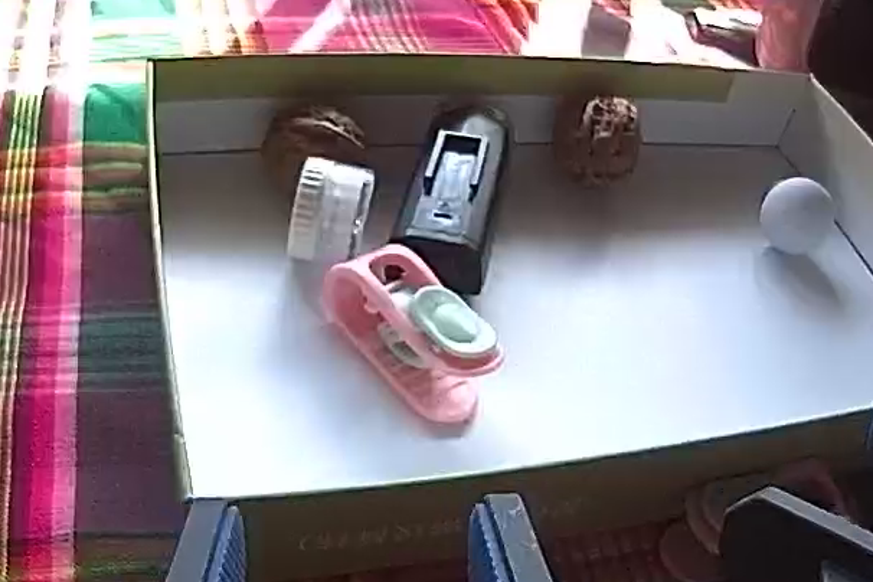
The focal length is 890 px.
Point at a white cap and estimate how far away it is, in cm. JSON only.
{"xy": [330, 208], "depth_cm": 22.5}
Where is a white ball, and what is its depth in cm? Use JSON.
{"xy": [798, 215], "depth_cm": 26.2}
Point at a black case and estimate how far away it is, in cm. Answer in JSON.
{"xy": [453, 193], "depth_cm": 24.0}
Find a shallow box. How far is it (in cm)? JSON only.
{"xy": [844, 430], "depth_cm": 18.4}
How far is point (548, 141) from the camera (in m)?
0.293
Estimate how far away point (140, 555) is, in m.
0.177
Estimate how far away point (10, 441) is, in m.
0.193
